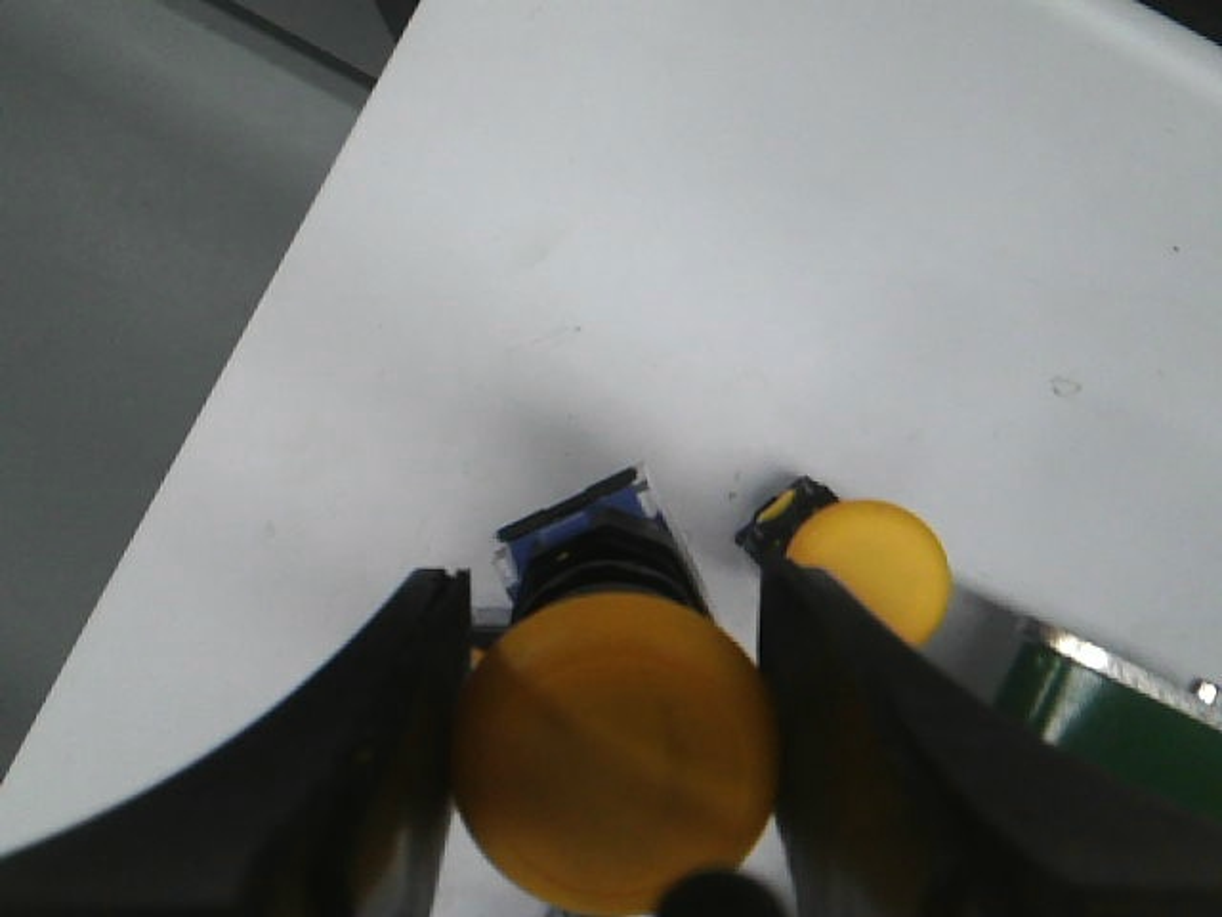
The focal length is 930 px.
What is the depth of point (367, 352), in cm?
28.9
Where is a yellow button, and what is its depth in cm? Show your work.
Location: (617, 726)
Endpoints: (455, 753), (776, 753)
Size in the image = 776 − 455 = 321 px
Actual size ≈ 3.7 cm
Depth = focal length × actual size / size in the image = 930 × 3.7 / 321 = 10.7 cm
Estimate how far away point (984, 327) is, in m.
0.293
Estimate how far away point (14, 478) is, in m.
1.071
